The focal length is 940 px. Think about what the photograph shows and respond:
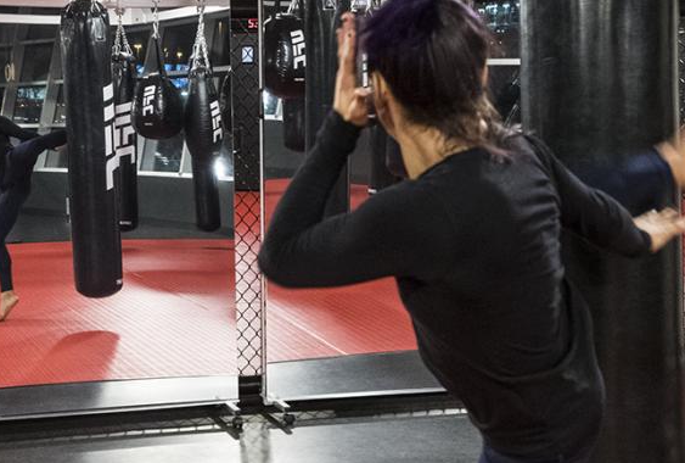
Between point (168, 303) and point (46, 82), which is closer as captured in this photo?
point (46, 82)

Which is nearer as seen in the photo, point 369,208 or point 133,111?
point 369,208

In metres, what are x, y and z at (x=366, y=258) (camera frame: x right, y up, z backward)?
(0.03, -0.03, -1.20)

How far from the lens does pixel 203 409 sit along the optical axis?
3.82 m

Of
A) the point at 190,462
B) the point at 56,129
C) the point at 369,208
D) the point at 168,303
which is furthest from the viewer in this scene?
the point at 168,303

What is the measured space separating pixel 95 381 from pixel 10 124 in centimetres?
141

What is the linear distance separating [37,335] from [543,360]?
4599 millimetres

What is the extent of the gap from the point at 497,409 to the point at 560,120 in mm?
631

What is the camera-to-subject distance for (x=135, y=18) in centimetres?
495

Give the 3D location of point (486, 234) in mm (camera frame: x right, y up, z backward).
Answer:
(183, -4, -1207)

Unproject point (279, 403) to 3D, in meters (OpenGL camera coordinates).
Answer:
(-0.26, -0.69, -3.81)

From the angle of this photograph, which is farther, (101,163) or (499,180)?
(101,163)

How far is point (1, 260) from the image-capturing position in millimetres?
5392

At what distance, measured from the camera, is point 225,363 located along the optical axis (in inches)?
183

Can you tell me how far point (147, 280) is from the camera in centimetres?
694

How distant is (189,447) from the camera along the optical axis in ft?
11.4

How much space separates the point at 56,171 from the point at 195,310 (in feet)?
4.02

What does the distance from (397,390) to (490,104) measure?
279 centimetres

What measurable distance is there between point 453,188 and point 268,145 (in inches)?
273

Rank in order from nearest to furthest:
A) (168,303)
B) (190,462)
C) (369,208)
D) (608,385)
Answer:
(369,208) → (608,385) → (190,462) → (168,303)

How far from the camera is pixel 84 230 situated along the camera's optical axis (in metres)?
3.85

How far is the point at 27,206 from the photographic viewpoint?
5603mm

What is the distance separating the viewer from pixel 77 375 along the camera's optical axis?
459 centimetres
